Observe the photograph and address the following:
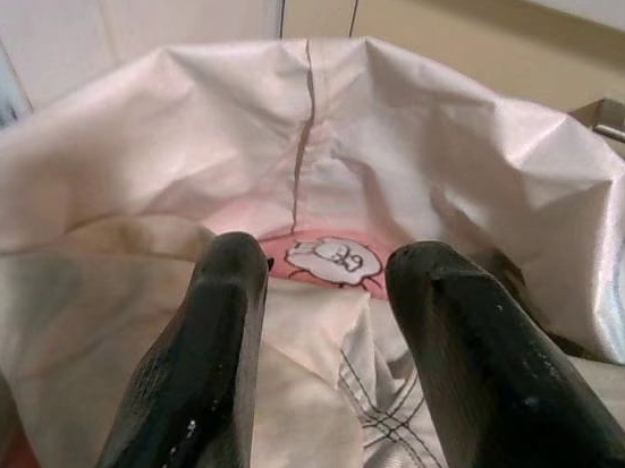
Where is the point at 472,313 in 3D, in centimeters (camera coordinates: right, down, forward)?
(2.4, 1.2, 7.0)

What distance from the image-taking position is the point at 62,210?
0.190m

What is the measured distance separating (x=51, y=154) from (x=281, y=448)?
14.4 centimetres

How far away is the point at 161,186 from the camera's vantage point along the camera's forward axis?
0.224 meters

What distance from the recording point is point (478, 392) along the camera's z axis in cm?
6.4

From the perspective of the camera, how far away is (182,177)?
0.230 meters

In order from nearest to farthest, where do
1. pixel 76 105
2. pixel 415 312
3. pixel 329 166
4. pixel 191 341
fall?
pixel 191 341 → pixel 415 312 → pixel 76 105 → pixel 329 166

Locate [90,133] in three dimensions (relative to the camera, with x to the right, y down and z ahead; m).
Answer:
(-0.093, -0.042, 0.187)

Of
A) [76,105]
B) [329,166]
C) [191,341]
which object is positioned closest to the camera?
[191,341]

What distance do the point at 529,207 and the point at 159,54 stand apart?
18.4 centimetres

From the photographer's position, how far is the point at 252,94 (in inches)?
8.15

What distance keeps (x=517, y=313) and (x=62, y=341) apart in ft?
0.568

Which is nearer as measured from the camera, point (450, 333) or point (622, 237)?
point (450, 333)

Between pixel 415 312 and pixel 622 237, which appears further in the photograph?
pixel 622 237

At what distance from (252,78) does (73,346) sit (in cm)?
13.4

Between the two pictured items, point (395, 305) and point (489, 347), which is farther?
point (395, 305)

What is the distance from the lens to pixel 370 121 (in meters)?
0.237

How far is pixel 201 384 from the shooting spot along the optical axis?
2.37 inches

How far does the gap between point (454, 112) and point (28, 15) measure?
0.179 meters

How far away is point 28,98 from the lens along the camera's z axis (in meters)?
0.180

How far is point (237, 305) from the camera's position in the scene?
69 mm

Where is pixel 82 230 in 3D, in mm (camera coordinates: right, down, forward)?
(-118, -2, 229)

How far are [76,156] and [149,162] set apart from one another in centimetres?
3.4
